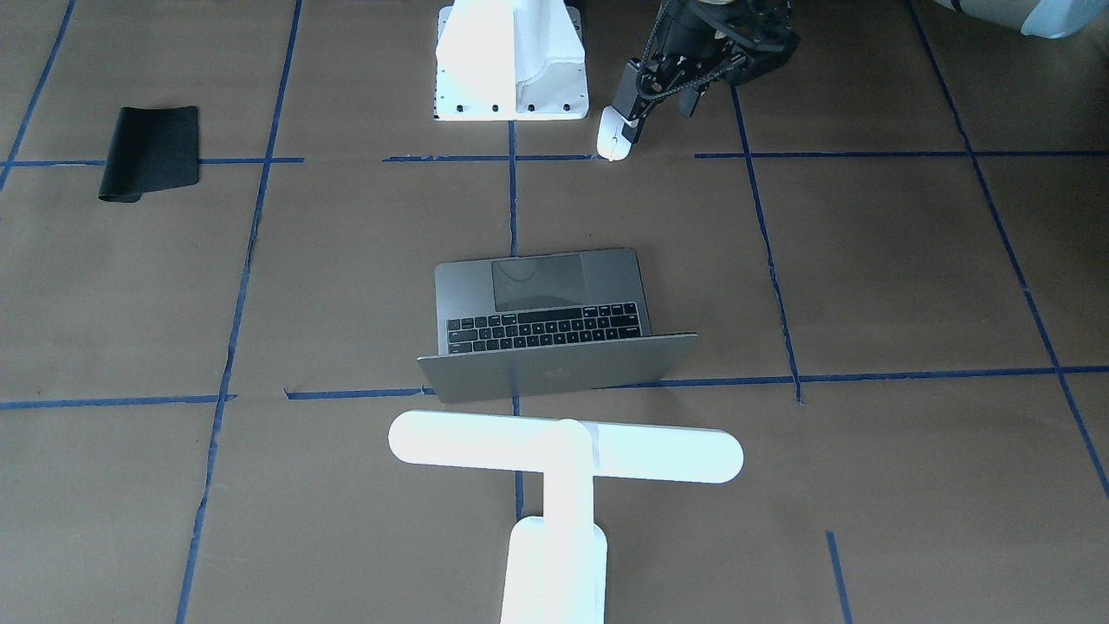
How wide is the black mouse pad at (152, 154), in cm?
14.1
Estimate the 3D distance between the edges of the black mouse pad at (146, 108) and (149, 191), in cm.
15.7
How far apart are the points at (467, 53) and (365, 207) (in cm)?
33.3
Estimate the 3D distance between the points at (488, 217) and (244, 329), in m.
0.391
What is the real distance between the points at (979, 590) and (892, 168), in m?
0.656
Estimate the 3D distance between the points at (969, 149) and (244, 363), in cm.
123.6
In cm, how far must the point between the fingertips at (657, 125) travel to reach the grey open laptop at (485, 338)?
36.8
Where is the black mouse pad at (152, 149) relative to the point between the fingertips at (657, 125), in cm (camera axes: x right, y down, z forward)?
-77.5, -4.6, 26.5
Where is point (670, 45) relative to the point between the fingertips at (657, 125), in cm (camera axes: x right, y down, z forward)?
-0.7, -4.1, -11.7
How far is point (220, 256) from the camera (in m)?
0.901
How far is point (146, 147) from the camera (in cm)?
96.9
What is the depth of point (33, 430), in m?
0.782
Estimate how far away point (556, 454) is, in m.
0.461
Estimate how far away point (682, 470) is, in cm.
46.2
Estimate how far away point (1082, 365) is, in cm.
88.9
